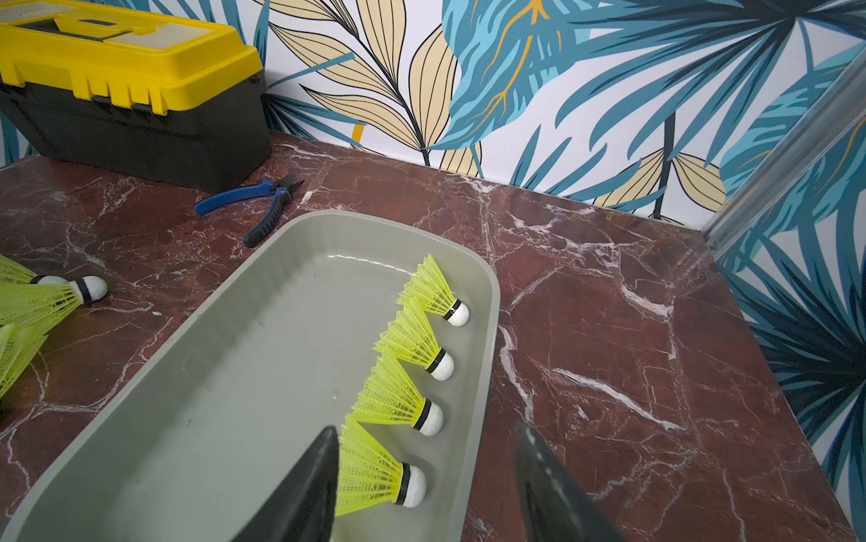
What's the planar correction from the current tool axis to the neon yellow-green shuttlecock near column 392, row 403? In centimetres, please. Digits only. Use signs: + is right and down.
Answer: -3, 12
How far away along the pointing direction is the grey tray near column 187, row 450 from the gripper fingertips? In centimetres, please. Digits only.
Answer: 10
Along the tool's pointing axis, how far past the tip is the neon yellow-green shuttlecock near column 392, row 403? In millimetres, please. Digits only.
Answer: 119
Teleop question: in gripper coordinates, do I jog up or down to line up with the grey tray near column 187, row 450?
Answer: down
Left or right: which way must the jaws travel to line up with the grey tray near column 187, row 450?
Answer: left
